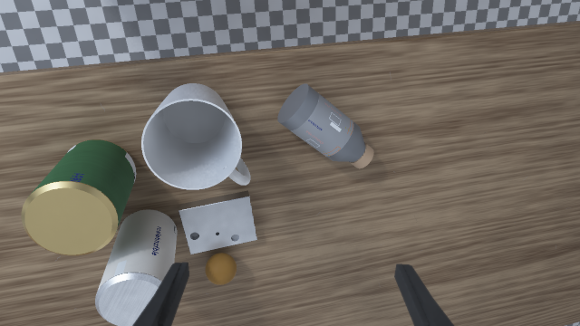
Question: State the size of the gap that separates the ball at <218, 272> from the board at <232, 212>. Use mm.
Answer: 9

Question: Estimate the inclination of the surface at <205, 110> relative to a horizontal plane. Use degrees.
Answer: 0

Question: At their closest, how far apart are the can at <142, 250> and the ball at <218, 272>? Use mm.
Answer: 47

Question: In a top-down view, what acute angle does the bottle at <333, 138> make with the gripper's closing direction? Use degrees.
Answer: 38

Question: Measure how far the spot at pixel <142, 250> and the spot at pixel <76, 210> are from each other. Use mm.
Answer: 81

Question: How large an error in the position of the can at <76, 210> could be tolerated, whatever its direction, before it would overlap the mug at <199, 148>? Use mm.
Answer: 42

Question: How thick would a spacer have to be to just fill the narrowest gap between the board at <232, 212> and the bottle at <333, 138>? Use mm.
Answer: 96

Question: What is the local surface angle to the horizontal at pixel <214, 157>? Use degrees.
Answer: 86

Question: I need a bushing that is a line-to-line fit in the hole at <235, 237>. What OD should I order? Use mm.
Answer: 10

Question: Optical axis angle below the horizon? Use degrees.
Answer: 63

